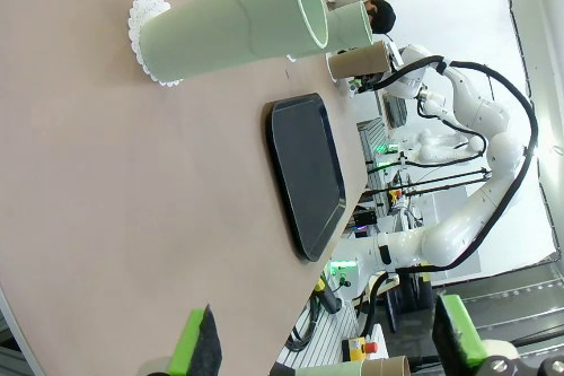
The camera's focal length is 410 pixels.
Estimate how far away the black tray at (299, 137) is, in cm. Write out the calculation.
Physical span ≈ 27.7 cm
Edge pixels: (290, 99), (325, 245)
Span in the image = sqrt((325 - 290)^2 + (245 - 99)^2) = 150 px
Distance from the camera = focal length * physical span / span in the image = 410 * 27.7 / 150 = 75.7 cm
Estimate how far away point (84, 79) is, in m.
0.260
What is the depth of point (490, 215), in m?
1.103
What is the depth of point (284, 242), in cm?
59.4
